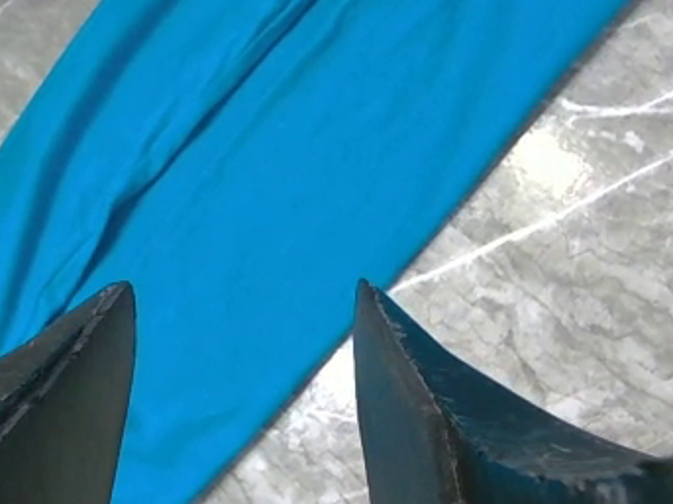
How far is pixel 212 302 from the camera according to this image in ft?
1.203

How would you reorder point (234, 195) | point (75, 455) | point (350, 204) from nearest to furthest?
point (75, 455)
point (350, 204)
point (234, 195)

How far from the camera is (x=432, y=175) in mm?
331

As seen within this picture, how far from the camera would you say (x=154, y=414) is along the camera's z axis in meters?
0.372

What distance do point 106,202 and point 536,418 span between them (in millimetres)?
339

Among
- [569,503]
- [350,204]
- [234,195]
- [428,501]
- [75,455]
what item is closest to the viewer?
[569,503]

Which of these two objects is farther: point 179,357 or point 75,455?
point 179,357

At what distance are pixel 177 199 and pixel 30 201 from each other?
93 mm

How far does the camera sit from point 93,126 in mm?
404

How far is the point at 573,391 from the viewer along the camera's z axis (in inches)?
12.09

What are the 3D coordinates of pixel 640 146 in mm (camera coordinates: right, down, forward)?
(117, -41, 306)

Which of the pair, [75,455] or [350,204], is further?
[350,204]

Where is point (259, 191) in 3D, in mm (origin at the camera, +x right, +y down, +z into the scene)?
(-37, -29, 363)

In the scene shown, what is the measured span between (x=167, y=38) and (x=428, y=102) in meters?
0.145

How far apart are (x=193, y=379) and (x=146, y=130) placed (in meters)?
0.129

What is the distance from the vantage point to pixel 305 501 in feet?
1.128

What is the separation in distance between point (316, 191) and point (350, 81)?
0.171 feet

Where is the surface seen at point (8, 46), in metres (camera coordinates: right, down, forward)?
(-0.198, -0.124, 0.443)

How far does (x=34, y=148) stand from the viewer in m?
0.411

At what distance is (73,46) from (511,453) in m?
0.389

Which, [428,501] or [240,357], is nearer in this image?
[428,501]

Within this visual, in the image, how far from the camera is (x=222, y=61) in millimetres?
374

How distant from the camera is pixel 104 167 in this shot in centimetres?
39.9
